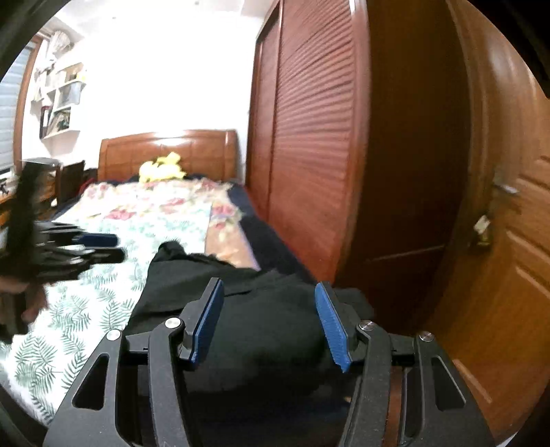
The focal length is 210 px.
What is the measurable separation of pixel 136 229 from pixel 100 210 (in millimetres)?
553

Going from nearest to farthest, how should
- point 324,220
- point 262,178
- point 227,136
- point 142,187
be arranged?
1. point 324,220
2. point 262,178
3. point 142,187
4. point 227,136

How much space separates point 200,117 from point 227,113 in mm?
273

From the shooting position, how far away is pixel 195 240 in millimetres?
760

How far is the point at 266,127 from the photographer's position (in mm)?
1168

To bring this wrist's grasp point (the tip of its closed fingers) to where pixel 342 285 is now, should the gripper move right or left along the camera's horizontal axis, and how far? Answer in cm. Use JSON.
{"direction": "right", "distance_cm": 18.3}

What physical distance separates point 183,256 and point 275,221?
28.59 inches

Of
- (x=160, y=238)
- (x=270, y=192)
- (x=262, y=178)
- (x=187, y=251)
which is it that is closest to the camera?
(x=187, y=251)

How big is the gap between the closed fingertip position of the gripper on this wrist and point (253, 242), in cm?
56.4

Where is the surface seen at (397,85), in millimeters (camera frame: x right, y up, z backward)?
(288, 322, -329)

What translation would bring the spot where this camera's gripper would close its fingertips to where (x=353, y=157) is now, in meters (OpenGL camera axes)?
(0.180, 0.191, -0.287)

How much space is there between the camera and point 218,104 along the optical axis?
1.82 m

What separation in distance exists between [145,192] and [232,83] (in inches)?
54.21

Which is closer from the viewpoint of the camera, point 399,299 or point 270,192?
point 399,299

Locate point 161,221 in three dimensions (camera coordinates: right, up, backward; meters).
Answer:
(-0.537, 0.034, -0.952)

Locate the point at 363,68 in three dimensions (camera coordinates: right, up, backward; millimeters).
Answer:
(198, 336, -319)

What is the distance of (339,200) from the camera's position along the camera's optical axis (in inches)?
19.40

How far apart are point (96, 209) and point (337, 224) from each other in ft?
4.77

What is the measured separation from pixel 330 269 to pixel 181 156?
1.79 m

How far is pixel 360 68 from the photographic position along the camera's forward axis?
325 millimetres

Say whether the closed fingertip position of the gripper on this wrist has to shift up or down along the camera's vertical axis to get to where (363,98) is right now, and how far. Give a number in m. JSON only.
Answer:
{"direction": "up", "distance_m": 0.305}

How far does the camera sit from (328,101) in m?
0.49

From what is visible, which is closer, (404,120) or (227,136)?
(404,120)

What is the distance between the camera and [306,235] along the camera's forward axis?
687 millimetres

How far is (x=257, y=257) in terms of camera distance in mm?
618

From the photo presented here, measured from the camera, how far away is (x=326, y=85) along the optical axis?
0.48m

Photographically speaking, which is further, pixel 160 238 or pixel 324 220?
pixel 160 238
